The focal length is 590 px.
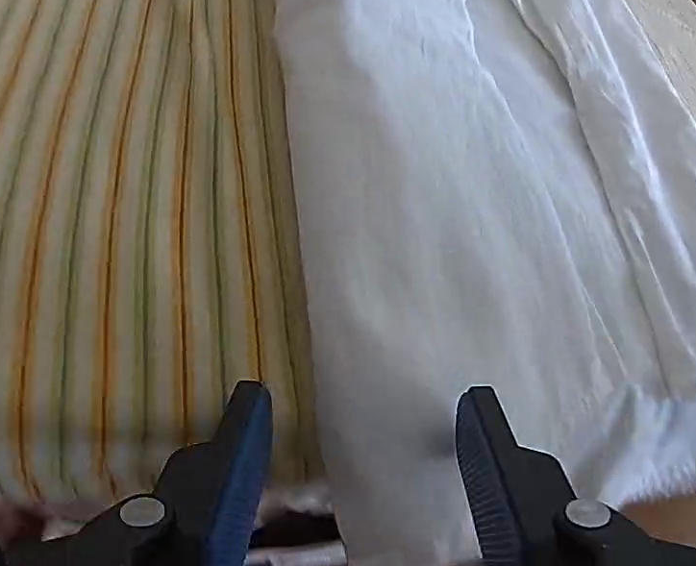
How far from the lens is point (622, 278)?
0.199 meters

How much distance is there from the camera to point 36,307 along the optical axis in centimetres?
11.7

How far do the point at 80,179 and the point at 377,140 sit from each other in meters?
0.079

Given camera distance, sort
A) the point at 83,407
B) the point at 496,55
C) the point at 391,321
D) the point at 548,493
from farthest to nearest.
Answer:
the point at 496,55 → the point at 391,321 → the point at 83,407 → the point at 548,493

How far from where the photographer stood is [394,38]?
18.3 cm

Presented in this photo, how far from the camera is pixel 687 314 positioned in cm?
20.1

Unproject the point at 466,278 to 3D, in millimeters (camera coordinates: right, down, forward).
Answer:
(31, -1, 152)

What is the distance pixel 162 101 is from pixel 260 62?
1.47 inches

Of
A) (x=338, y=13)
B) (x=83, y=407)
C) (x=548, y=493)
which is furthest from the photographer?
(x=338, y=13)

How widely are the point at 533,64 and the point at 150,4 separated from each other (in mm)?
169

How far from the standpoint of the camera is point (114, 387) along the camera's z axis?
0.118 m

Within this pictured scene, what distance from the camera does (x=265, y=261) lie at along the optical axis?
14.6 cm

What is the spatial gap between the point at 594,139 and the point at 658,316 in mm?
81

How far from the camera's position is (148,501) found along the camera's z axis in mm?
77

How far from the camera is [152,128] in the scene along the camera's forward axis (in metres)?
0.150

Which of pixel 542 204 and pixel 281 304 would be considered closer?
pixel 281 304

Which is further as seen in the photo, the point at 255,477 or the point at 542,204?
the point at 542,204

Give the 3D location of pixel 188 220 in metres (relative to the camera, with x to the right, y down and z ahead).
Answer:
(-0.040, -0.015, 0.143)

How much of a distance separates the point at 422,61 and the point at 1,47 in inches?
5.23

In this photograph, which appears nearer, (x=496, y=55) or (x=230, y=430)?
(x=230, y=430)

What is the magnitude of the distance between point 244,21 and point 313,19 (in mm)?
25

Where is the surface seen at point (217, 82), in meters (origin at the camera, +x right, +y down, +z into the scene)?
(-0.039, -0.060, 0.166)

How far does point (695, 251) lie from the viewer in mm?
212
